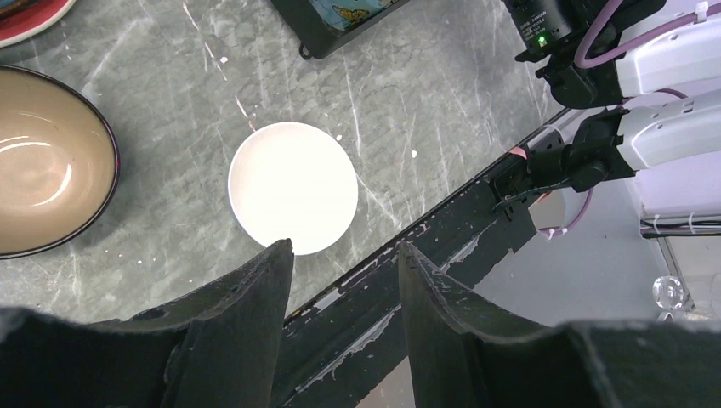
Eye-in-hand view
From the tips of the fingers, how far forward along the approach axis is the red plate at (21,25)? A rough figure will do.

It's 19 centimeters.

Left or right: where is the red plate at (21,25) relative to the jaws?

Left, as far as I can tell.

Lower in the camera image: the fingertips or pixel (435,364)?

In the camera image, pixel (435,364) appears lower than the fingertips.

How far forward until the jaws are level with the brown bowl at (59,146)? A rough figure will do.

That'd be 13 centimeters.

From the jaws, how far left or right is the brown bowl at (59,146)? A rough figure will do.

Just about 23 centimeters to the left.

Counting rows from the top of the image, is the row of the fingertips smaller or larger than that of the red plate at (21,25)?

The row number is larger for the fingertips.

